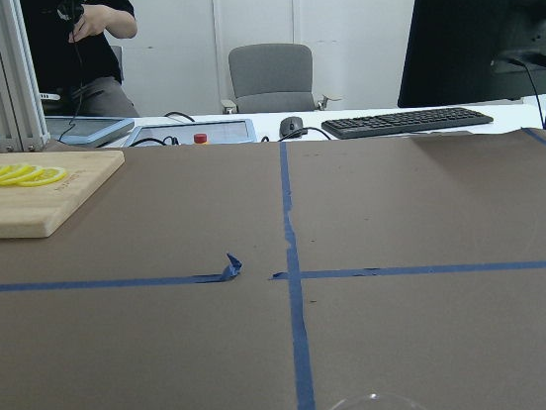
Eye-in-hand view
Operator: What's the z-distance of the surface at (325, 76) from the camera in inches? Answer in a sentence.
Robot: The camera sees the surface at (325, 76) at a depth of 101.4 inches.
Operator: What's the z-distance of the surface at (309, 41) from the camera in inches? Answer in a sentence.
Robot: The camera sees the surface at (309, 41) at a depth of 98.3 inches.
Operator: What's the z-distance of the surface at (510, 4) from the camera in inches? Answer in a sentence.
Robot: The camera sees the surface at (510, 4) at a depth of 29.8 inches.
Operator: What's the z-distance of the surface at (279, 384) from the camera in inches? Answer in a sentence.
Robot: The camera sees the surface at (279, 384) at a depth of 10.7 inches.
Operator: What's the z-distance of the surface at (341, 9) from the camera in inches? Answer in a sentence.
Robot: The camera sees the surface at (341, 9) at a depth of 96.1 inches.
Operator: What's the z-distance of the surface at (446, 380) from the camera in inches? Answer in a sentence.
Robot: The camera sees the surface at (446, 380) at a depth of 10.6 inches.
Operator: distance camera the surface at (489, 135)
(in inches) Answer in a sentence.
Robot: Measured from the camera, the surface at (489, 135) is 29.2 inches away.
